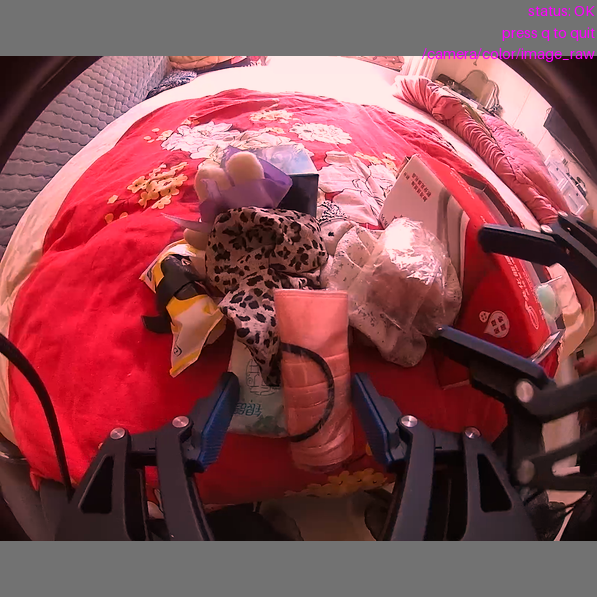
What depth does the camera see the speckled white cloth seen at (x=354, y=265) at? 13.4 centimeters
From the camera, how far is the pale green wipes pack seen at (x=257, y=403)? 11.2 centimeters
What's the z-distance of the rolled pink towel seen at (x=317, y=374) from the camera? 9.9 centimeters
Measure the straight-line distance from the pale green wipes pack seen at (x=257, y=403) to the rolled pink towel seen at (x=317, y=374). 3.8 centimeters
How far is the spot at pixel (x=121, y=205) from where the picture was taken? 19.6 centimeters
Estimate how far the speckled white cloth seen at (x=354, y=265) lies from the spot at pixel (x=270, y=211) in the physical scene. 6.0 centimeters
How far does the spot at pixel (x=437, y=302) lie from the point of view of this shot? 11.0 centimeters
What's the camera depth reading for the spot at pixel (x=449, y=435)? 6.5 centimeters
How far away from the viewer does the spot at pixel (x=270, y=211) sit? 12.2 centimeters
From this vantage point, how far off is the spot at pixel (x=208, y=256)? 11.9 centimeters
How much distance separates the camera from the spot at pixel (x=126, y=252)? 16.5 centimeters
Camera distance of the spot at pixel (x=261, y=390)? 11.4 centimeters
